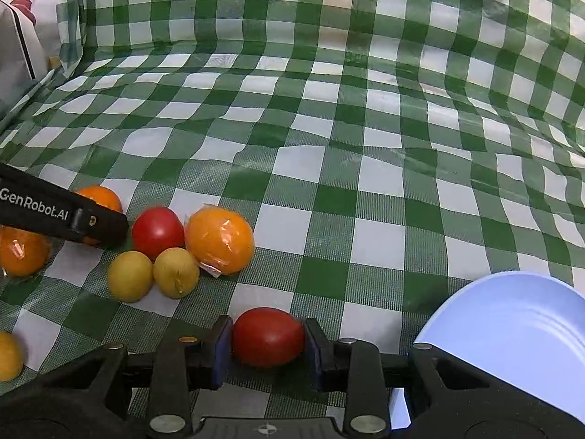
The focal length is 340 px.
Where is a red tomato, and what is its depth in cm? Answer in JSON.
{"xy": [268, 337], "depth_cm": 12.7}
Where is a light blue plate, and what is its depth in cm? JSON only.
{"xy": [544, 350], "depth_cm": 14.7}
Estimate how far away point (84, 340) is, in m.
0.16
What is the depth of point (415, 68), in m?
0.33
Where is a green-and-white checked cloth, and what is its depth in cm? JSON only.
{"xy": [362, 145], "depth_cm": 25.7}
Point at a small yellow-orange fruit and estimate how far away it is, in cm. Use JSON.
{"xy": [1, 355], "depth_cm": 12.7}
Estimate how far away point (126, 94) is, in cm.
30.6
